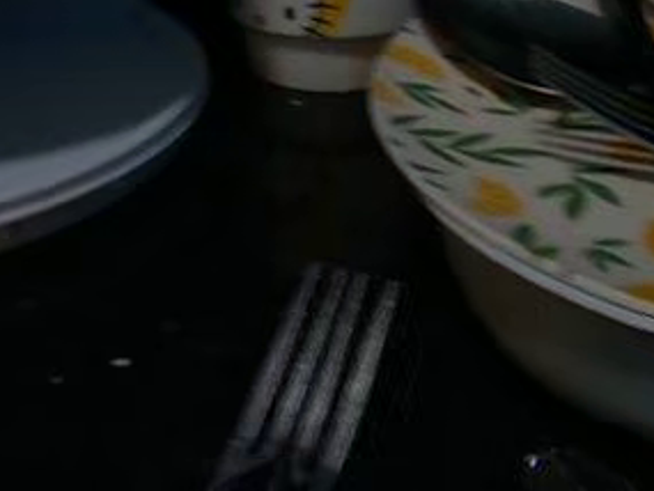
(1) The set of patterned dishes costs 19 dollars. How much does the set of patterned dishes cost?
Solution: The set costs 19 dollars.
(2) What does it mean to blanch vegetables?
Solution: Boil briefly, then cool quickly
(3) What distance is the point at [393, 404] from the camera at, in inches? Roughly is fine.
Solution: 8 inches.
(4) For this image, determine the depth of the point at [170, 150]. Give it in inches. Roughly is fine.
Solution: 12 inches.
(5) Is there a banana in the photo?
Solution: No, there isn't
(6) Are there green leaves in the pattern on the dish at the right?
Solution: Yes, there are
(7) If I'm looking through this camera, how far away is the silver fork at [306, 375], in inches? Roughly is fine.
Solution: 7 inches.
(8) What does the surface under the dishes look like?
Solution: Dark, nearly black
